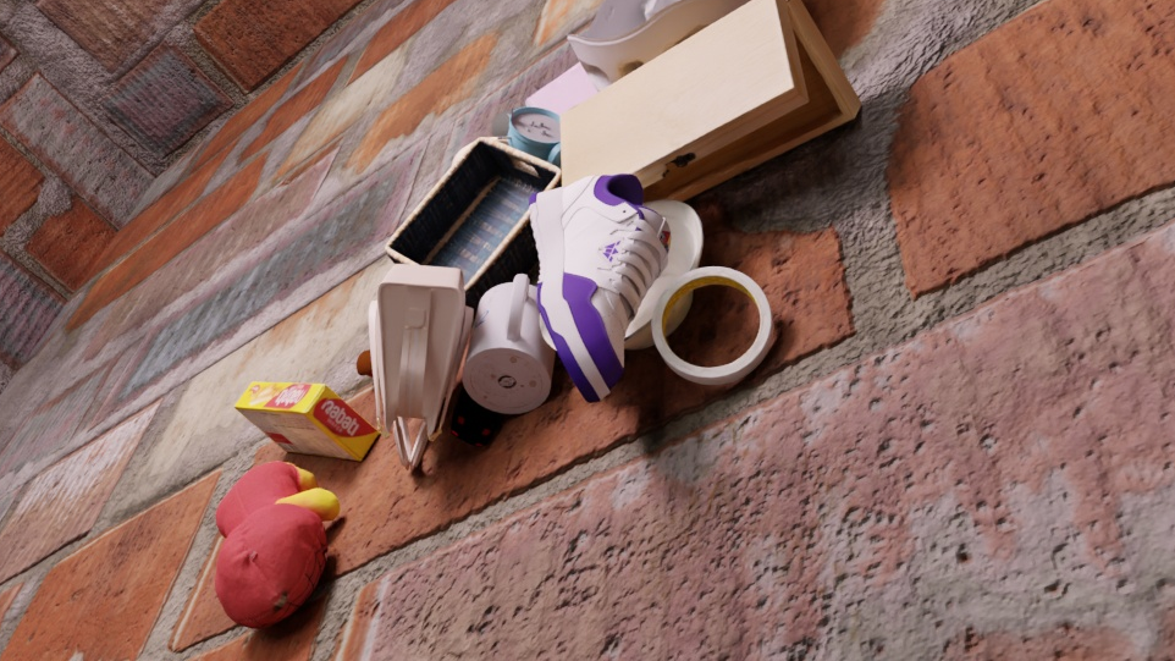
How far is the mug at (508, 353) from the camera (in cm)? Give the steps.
Endpoints: (525, 274), (492, 411)
Actual span: about 13.4 cm
Span in pixels = sqrt((525 - 492)^2 + (411 - 274)^2) = 141 px
Focal length: about 1120 px
Distance = focal length * actual span / span in pixels = 1120 * 13.4 / 141 = 106.4 cm
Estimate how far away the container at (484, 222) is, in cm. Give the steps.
Endpoints: (550, 163), (467, 306)
Actual span: about 18.9 cm
Span in pixels = sqrt((550 - 467)^2 + (306 - 163)^2) = 165 px
Distance = focal length * actual span / span in pixels = 1120 * 18.9 / 165 = 128.3 cm
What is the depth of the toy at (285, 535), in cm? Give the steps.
Endpoints: (271, 461), (270, 625)
Actual span: about 16.6 cm
Span in pixels = sqrt((271 - 270)^2 + (625 - 461)^2) = 164 px
Distance = focal length * actual span / span in pixels = 1120 * 16.6 / 164 = 113.4 cm
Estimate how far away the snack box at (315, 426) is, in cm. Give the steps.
Endpoints: (263, 382), (356, 461)
Actual span: about 14.1 cm
Span in pixels = sqrt((356 - 263)^2 + (461 - 382)^2) = 122 px
Distance = focal length * actual span / span in pixels = 1120 * 14.1 / 122 = 129.4 cm
